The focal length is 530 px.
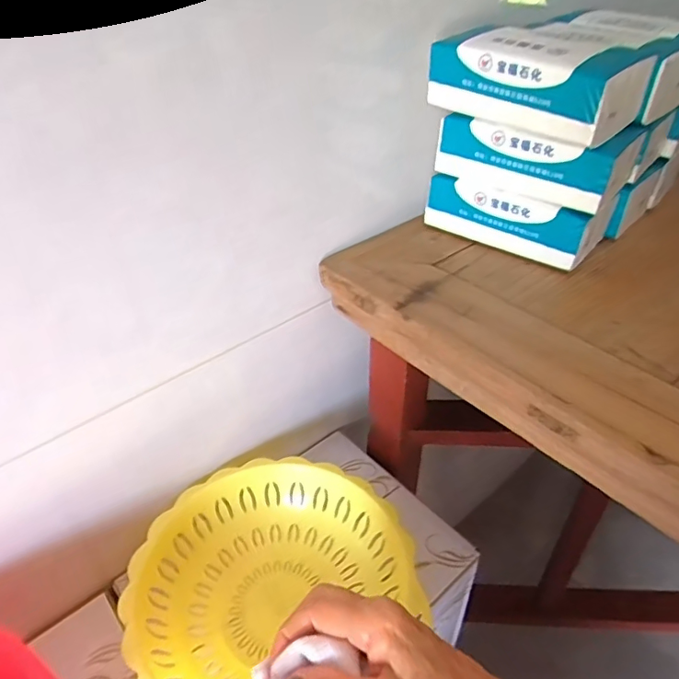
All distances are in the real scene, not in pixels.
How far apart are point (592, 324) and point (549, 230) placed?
0.095m

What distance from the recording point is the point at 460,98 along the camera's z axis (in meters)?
0.469

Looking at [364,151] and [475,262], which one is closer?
[475,262]

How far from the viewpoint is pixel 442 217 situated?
53.9 cm

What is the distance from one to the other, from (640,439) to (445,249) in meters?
0.257

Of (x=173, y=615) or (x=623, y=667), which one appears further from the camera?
(x=623, y=667)

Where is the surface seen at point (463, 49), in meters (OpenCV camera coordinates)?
(0.102, -0.239, 0.441)

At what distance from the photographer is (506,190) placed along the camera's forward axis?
485mm

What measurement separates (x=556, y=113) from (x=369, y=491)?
0.372 m

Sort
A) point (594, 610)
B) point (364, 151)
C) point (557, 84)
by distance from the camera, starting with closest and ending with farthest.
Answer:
point (557, 84)
point (364, 151)
point (594, 610)

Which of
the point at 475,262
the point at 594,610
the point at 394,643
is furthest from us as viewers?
the point at 594,610

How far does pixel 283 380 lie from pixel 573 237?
1.197 ft

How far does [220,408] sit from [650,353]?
1.535 feet

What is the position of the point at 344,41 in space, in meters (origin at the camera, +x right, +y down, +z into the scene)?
(0.005, -0.281, 0.504)

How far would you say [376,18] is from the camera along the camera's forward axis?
18.84 inches

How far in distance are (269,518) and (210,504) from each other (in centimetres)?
6.5

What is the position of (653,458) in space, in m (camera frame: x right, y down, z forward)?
(0.192, 0.073, 0.327)

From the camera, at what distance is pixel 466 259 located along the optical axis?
50.5 centimetres

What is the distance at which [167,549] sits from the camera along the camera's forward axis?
0.505 m

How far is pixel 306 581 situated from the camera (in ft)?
1.726

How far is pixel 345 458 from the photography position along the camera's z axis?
65.1 cm

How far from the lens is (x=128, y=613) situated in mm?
444

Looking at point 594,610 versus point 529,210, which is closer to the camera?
point 529,210
